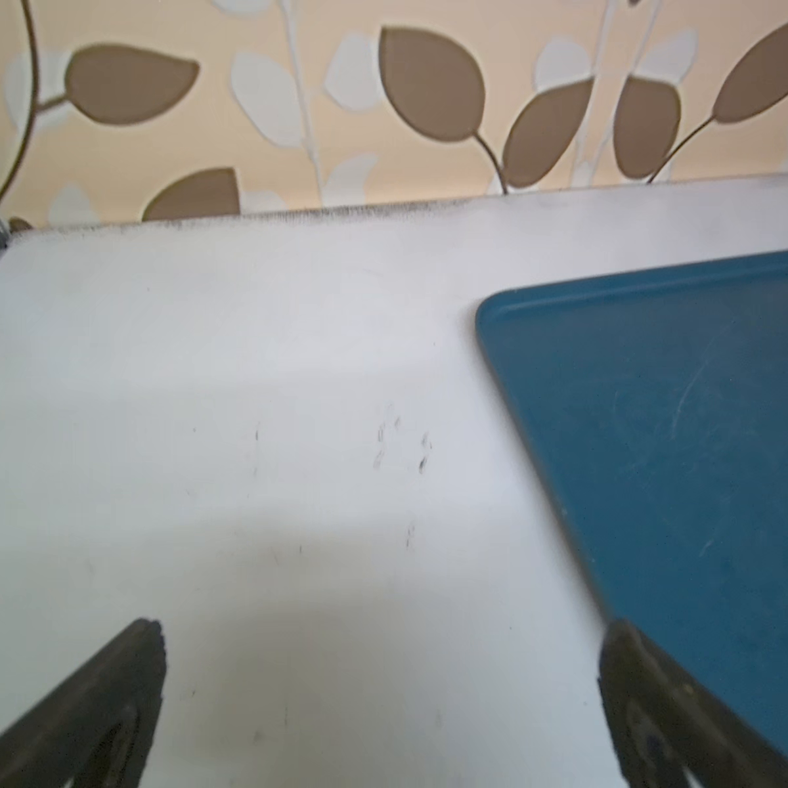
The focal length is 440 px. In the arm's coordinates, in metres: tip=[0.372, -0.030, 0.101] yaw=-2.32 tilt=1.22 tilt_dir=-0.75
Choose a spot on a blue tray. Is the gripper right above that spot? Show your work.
Blue tray: pixel (762, 412)
Where the gripper would land: (379, 721)
Error right in the image ≈ 0.217 m
Error up in the image ≈ 0.134 m
Image right, in the arm's axes = (cos(yaw), sin(yaw)) = (cos(-2.32), sin(-2.32)) = (-0.681, -0.732)
Image up, in the arm's axes = (-sin(yaw), cos(yaw)) = (0.732, -0.681)
Move = error right × image right + error up × image up = 0.217 × (-0.681, -0.732) + 0.134 × (0.732, -0.681) = (-0.050, -0.250) m
Target = tip + move = (0.372, -0.030) + (-0.050, -0.250) = (0.322, -0.280) m
Distance to move = √((-0.050)² + (-0.250)²) = 0.255 m
Lined up (within 0.02 m)? 0.255 ≥ 0.02, so no
